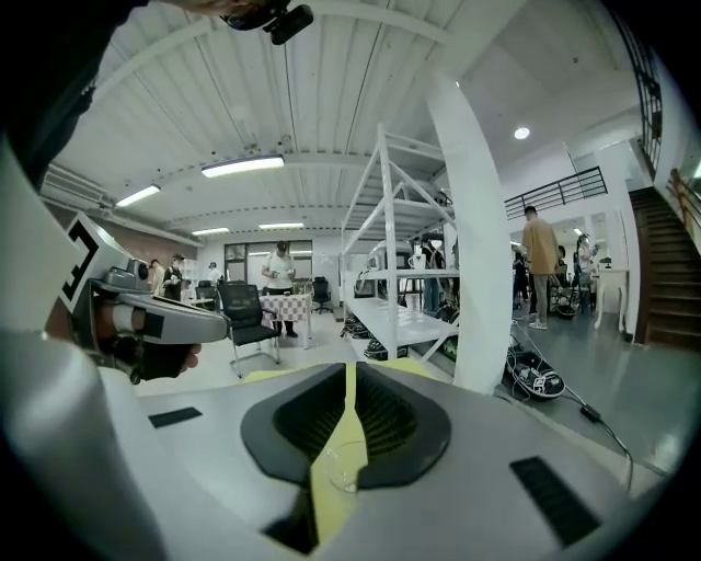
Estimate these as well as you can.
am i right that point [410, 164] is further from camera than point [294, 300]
no
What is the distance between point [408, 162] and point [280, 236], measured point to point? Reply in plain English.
Measured in 3D, the distance from point [408, 162] to point [280, 236] is 4.625 metres.
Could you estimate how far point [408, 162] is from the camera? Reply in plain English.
The camera sees point [408, 162] at a depth of 1.058 metres.
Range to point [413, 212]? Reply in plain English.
The camera depth at point [413, 212] is 1.041 metres.
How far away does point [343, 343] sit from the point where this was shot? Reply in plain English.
The z-distance from the camera to point [343, 343] is 2.525 metres.
